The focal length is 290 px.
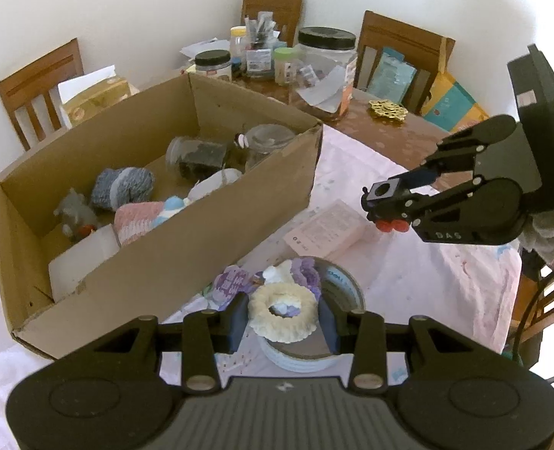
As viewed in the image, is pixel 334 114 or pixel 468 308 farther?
pixel 334 114

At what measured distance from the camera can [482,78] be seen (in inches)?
28.79

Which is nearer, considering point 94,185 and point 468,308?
point 468,308

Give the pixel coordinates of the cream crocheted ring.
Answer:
(283,312)

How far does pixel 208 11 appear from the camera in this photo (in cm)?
112.4

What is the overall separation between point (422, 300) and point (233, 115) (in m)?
0.290

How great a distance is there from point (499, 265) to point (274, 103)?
316 millimetres

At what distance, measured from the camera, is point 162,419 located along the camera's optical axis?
0.148ft

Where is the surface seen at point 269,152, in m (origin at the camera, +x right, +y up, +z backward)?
(-0.007, 0.062, -0.239)

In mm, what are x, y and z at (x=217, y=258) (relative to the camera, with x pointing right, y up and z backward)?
(-49, -28, -236)

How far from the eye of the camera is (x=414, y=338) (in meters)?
0.077

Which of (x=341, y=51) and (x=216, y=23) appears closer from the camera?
(x=341, y=51)

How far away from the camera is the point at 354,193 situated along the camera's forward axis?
333 mm

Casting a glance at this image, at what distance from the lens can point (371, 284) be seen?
10.04 inches

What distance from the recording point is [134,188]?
28.5cm

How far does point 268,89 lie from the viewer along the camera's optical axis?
526mm

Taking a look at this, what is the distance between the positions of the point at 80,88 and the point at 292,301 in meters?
0.554

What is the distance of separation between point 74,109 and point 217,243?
40.5 centimetres

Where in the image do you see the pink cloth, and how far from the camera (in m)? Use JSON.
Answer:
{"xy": [421, 279], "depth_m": 0.257}
